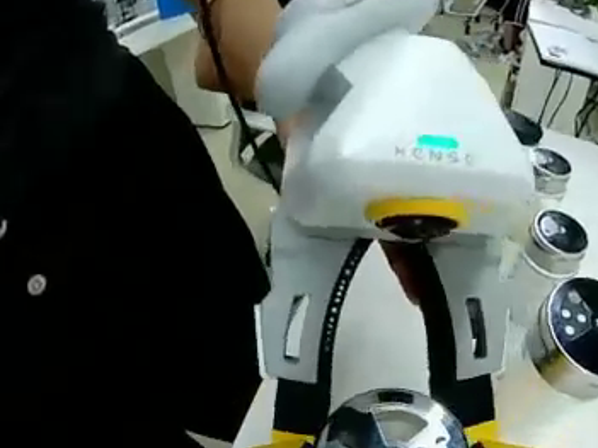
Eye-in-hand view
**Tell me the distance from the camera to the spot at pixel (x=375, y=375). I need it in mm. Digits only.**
232

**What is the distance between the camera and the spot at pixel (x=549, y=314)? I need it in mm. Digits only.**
117

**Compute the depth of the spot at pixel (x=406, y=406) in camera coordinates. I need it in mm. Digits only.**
104

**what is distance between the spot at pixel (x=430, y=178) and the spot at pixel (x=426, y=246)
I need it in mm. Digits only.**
64

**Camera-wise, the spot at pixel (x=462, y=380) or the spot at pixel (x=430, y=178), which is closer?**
spot at pixel (x=430, y=178)

